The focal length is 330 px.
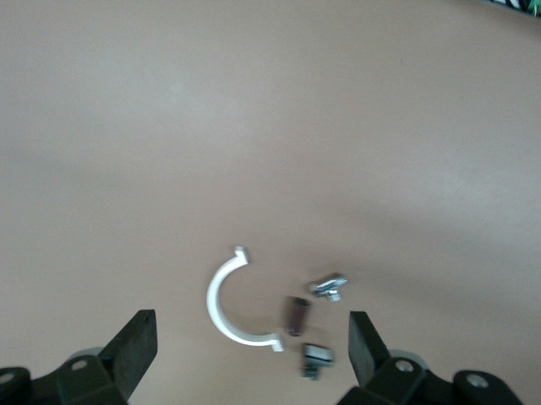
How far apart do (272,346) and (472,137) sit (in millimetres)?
500

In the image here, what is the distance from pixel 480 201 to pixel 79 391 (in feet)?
2.01

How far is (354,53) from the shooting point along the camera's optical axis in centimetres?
51.9

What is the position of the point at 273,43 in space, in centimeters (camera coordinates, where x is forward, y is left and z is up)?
(52.1, 0.0, 26.0)

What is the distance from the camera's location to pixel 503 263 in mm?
564

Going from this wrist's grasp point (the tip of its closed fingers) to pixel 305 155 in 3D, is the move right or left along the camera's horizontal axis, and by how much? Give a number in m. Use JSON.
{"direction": "right", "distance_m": 0.064}

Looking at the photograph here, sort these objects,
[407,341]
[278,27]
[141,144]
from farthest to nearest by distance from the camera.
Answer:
[407,341] > [141,144] > [278,27]

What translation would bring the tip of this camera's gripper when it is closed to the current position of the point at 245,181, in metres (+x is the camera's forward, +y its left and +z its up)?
(0.392, 0.036, 0.103)

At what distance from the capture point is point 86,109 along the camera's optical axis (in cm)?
54.5

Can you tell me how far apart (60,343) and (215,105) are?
1.738 feet

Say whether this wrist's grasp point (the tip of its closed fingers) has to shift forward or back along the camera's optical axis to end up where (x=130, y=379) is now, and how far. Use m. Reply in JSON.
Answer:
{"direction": "back", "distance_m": 0.038}

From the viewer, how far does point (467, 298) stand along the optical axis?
1.888 feet

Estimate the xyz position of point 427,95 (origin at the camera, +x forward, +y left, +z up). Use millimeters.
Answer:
(525, -249, 179)

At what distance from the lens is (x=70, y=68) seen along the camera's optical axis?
0.54 meters

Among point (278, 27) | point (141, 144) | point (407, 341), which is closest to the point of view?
point (278, 27)

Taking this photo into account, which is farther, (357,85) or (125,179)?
(125,179)

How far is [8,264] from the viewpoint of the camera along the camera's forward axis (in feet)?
1.94

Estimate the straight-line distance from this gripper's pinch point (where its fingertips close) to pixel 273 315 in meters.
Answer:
0.45

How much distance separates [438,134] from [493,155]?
0.325 feet

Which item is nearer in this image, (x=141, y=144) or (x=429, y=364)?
(x=141, y=144)

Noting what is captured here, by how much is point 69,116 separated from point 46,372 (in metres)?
0.49

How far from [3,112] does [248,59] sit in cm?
42.3

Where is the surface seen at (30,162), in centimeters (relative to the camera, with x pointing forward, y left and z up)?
(56.2, 41.9, 7.6)

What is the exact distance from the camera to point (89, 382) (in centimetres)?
10.0

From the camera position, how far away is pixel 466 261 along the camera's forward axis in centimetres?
56.6

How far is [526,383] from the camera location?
1.961ft
